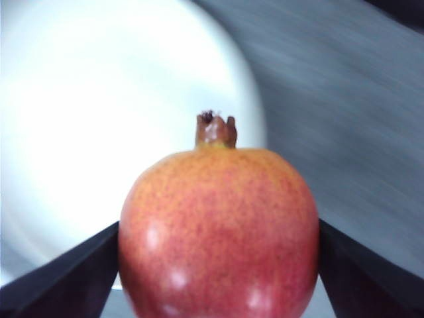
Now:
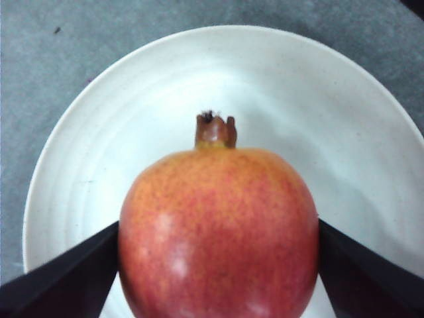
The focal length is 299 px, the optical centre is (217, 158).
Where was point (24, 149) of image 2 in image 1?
out of view
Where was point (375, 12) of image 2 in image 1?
out of view
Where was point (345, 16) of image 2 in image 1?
out of view
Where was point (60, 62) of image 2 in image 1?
out of view
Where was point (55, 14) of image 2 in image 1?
out of view
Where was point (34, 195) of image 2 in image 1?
out of view
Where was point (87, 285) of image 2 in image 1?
on the gripper
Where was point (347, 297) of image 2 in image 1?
on the gripper
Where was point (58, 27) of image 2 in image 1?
out of view
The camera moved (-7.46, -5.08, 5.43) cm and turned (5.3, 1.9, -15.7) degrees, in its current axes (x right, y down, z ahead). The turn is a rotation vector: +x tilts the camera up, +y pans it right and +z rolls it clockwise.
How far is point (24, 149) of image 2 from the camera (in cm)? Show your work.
Same point in image 1: out of view, so can't triangulate
Estimated depth ≈ 18.7 cm
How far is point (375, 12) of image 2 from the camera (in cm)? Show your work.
Same point in image 1: out of view, so can't triangulate
Estimated depth ≈ 16.8 cm
